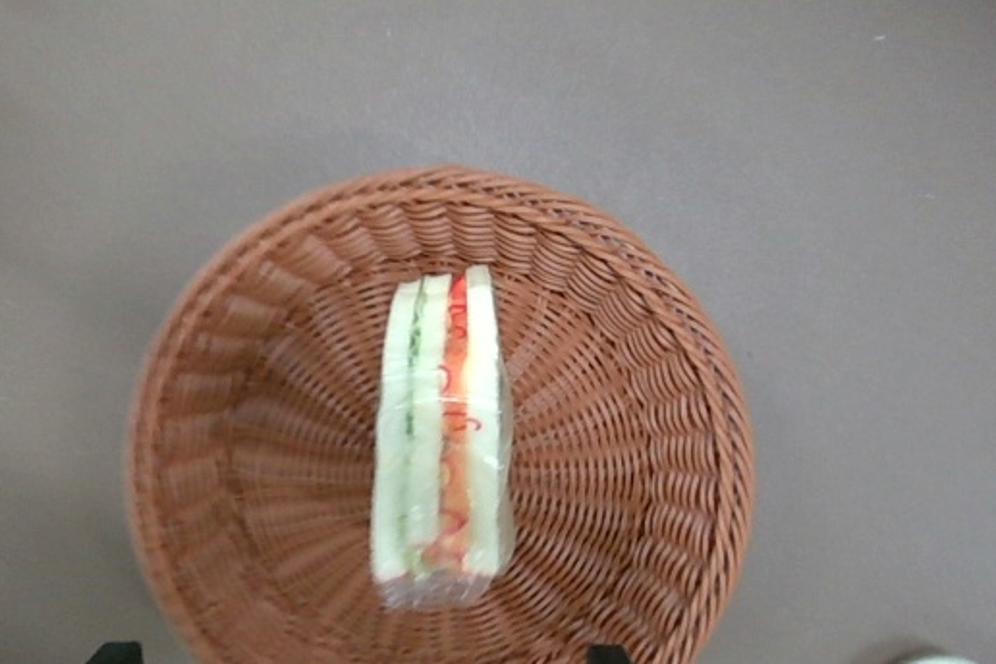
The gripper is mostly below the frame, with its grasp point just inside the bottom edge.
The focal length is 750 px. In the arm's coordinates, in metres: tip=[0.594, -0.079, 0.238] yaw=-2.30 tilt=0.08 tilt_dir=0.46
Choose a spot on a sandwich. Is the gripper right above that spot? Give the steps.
Sandwich: at (444, 439)
Where the gripper would land: (415, 513)
Error right in the picture ≈ 0.011 m
Error up in the picture ≈ 0.026 m
Picture right, in the arm's axes = (cos(yaw), sin(yaw)) = (cos(-2.30), sin(-2.30)) = (-0.666, -0.746)
Picture up, in the arm's axes = (-sin(yaw), cos(yaw)) = (0.746, -0.666)
Move = error right × picture right + error up × picture up = 0.011 × (-0.666, -0.746) + 0.026 × (0.746, -0.666) = (0.012, -0.026) m
Target = tip + move = (0.594, -0.079) + (0.012, -0.026) = (0.606, -0.105) m
Distance to move = √(0.012² + (-0.026)²) = 0.029 m
Lined up (within 0.02 m)? 0.029 ≥ 0.02, so no
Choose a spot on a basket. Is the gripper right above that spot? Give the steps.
Basket: at (219, 520)
Where the gripper would land: (415, 513)
Error right in the picture ≈ -0.112 m
Error up in the picture ≈ -0.033 m
Picture right, in the arm's axes = (cos(yaw), sin(yaw)) = (cos(-2.30), sin(-2.30)) = (-0.666, -0.746)
Picture up, in the arm's axes = (-sin(yaw), cos(yaw)) = (0.746, -0.666)
Move = error right × picture right + error up × picture up = -0.112 × (-0.666, -0.746) + (-0.033) × (0.746, -0.666) = (0.050, 0.106) m
Target = tip + move = (0.594, -0.079) + (0.050, 0.106) = (0.644, 0.027) m
Distance to move = √(0.050² + 0.106²) = 0.117 m
Lined up (within 0.02 m)? 0.117 ≥ 0.02, so no
